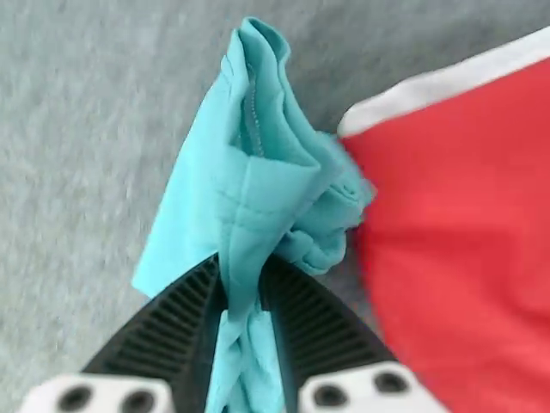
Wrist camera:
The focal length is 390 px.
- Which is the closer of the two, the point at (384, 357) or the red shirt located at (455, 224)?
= point at (384, 357)
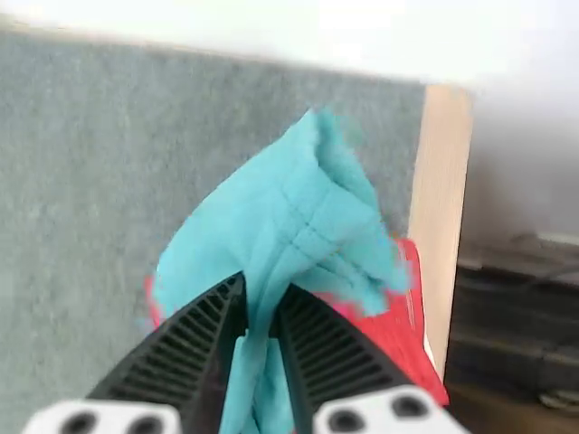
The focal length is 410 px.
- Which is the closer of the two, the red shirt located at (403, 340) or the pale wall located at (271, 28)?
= red shirt
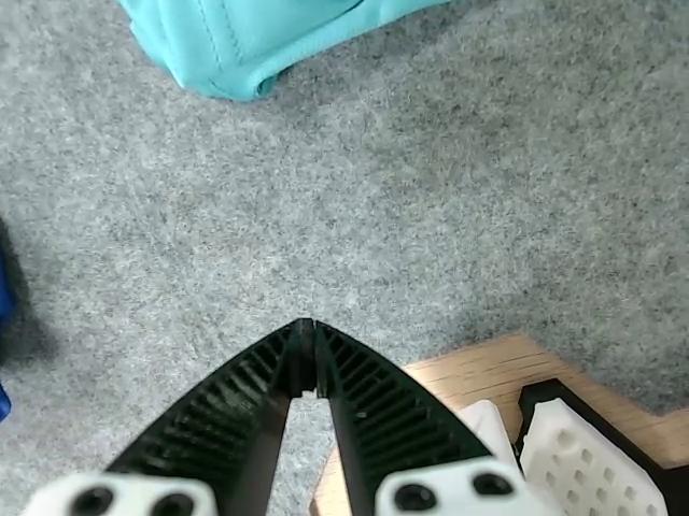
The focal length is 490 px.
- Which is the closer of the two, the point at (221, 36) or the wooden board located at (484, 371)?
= point at (221, 36)
